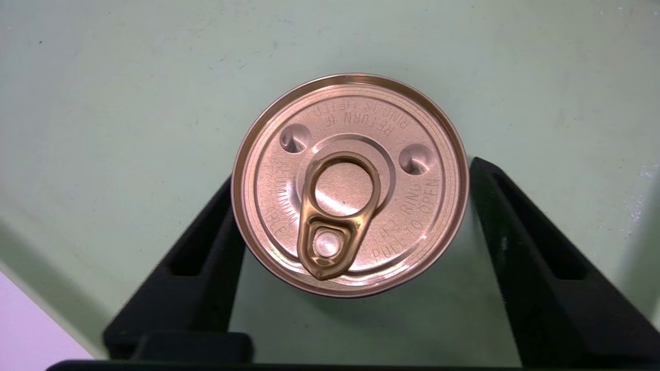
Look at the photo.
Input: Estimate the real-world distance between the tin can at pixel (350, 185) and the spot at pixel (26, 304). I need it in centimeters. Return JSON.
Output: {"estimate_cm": 13.9}
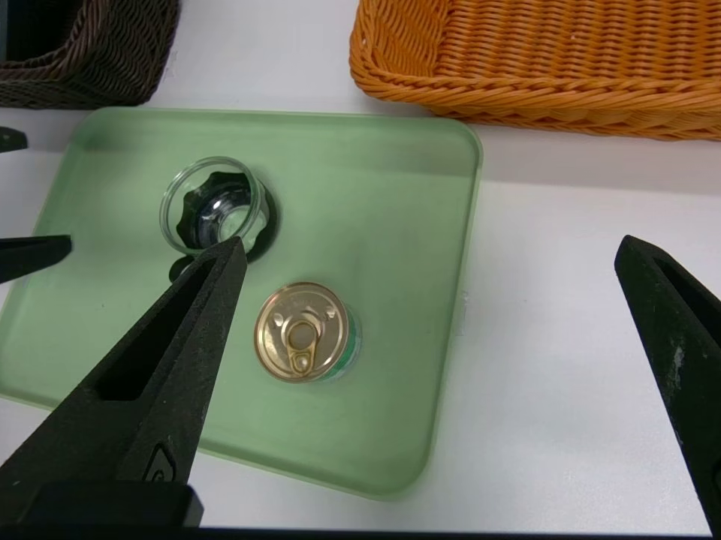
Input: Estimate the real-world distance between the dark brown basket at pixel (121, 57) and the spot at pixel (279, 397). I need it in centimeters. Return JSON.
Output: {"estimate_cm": 31.2}
